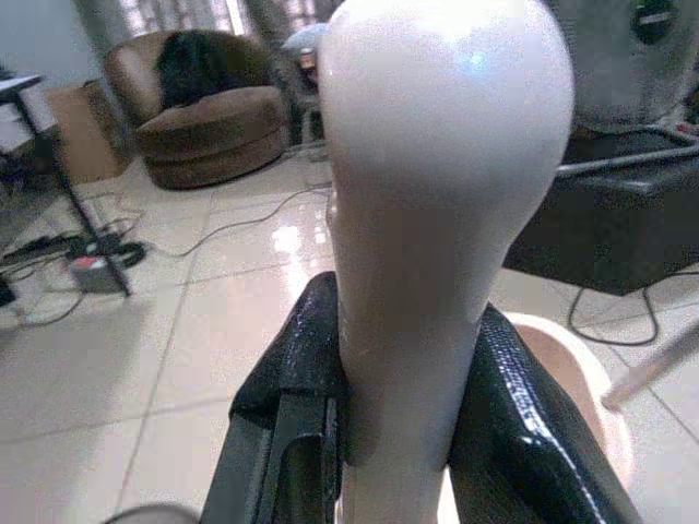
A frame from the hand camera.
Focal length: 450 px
Prompt: What's the camera depth reading for pixel x=641, y=195?
(A) 94.2 cm
(B) 44.1 cm
Response: A

Prompt: Let me know the depth of pixel x=616, y=40.
(A) 48.6 cm
(B) 313.0 cm
(C) 90.4 cm
(D) 168.2 cm
Response: C

Prompt: how about pixel x=667, y=50, is it farther than 200 cm from the camera
(A) No
(B) Yes
Response: A

Prompt: What depth would a depth sensor at the camera report for pixel x=615, y=69?
(A) 92.5 cm
(B) 245.6 cm
(C) 150.7 cm
(D) 400.2 cm
Response: A

Prompt: Depth reading at pixel x=620, y=60?
(A) 91.8 cm
(B) 55.1 cm
Response: A

Prompt: I'm wondering how far pixel x=616, y=40 is from pixel x=667, y=50.
(A) 11.5 cm
(B) 26.1 cm
(C) 17.4 cm
(D) 7.7 cm
Response: A

Prompt: For this image, determine the depth of pixel x=619, y=334.
(A) 97.9 cm
(B) 69.1 cm
Response: A

